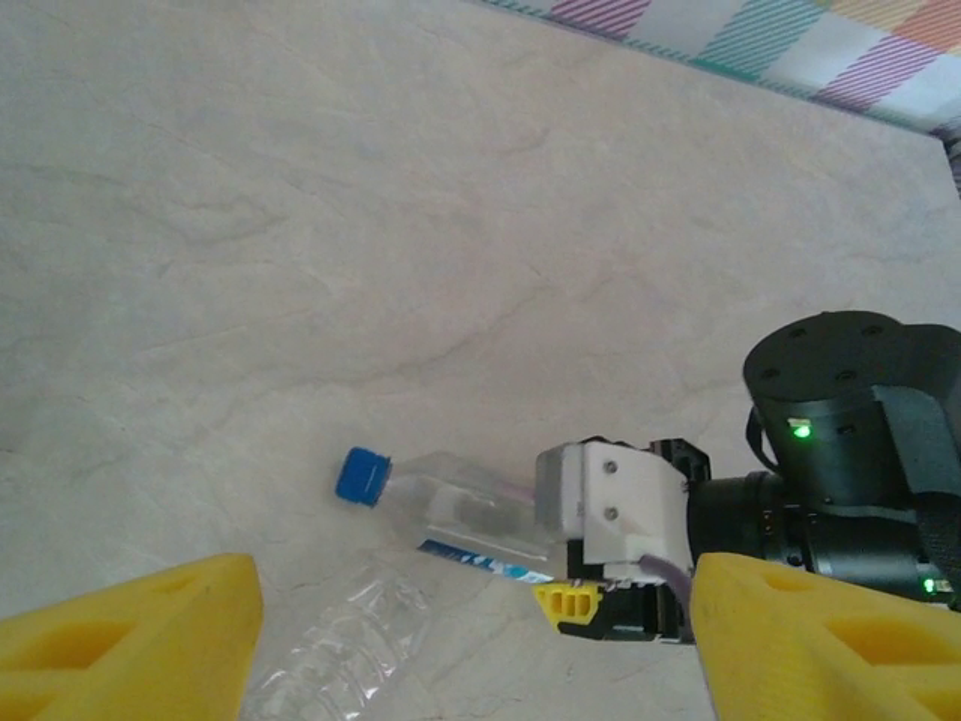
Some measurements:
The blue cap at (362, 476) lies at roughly 13 inches from the camera.
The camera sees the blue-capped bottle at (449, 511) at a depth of 14 inches.
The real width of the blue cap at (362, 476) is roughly 1 inch.
